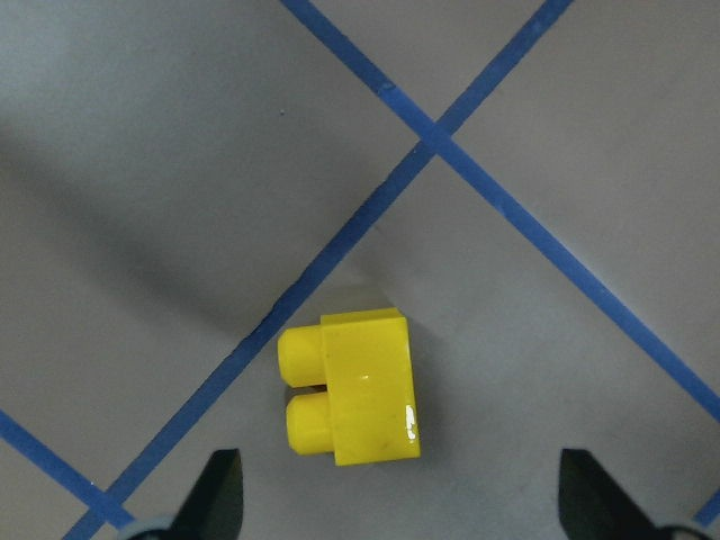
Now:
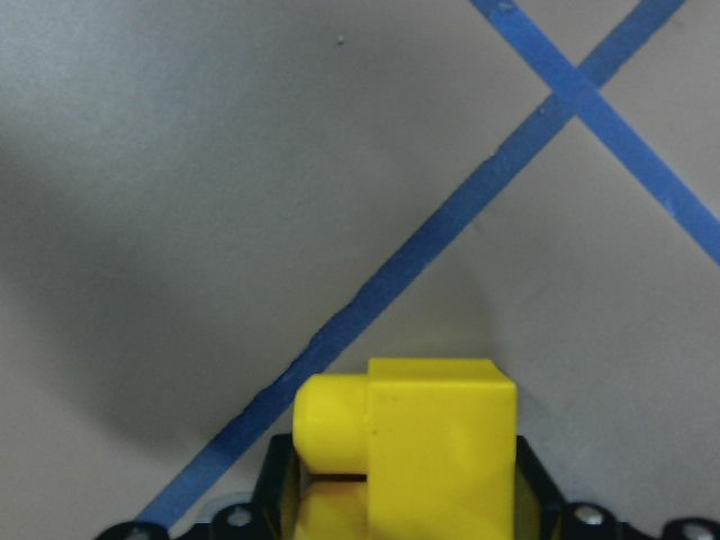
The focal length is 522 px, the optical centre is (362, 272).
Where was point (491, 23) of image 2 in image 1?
[379, 97]
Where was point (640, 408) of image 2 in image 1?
[488, 340]
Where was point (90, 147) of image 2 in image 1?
[125, 188]
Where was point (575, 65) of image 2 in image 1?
[435, 122]
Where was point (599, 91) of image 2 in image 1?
[451, 137]
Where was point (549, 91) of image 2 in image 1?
[419, 139]
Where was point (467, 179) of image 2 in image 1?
[369, 198]
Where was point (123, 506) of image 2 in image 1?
[157, 418]
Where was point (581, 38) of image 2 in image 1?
[438, 104]
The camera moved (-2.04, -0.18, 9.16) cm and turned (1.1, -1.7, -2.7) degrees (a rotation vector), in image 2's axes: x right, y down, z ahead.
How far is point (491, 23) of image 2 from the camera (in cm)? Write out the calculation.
Same point in image 1: (379, 97)
Lens distortion: small
Corrected for the turn = (379, 97) rotated by (-1.1, 1.7, 2.7) degrees = (402, 109)
Shift in x = 402 - 491 = -89 px
Pixels from centre = 402 - 362 = 40 px
Depth = (focal length × move right - pixels from centre × move ahead) / shift = (522 × (-2.04) - 40 × 9.16) / (-89) = (-1064.88 - 366.4) / (-89) = -1431.28 / (-89) = 16.1 cm
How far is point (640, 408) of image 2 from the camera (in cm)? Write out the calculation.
Same point in image 1: (488, 340)
Lens distortion: small
Corrected for the turn = (488, 340) rotated by (-1.1, 1.7, 2.7) degrees = (501, 357)
Shift in x = 501 - 640 = -139 px
Pixels from centre = 501 - 362 = 139 px
Depth = (focal length × move right - pixels from centre × move ahead) / shift = (522 × (-2.04) - 139 × 9.16) / (-139) = (-1064.88 - 1273.24) / (-139) = -2338.12 / (-139) = 16.8 cm
